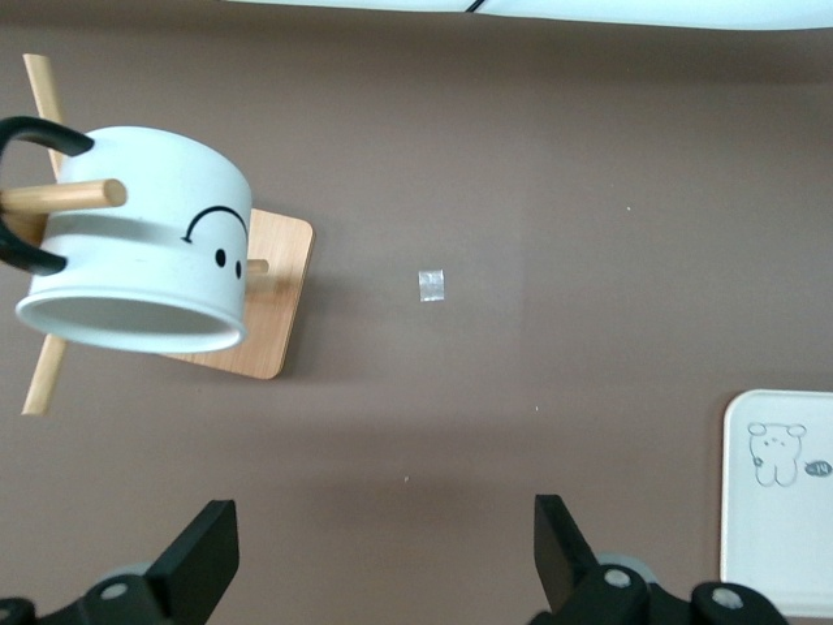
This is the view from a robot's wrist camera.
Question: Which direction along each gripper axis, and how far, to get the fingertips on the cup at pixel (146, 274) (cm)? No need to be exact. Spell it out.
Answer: left ten centimetres, up eight centimetres, forward five centimetres

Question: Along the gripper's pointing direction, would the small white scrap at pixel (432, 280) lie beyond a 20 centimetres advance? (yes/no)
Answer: yes

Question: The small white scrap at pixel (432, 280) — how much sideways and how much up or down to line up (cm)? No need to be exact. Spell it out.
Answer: right two centimetres, up seven centimetres

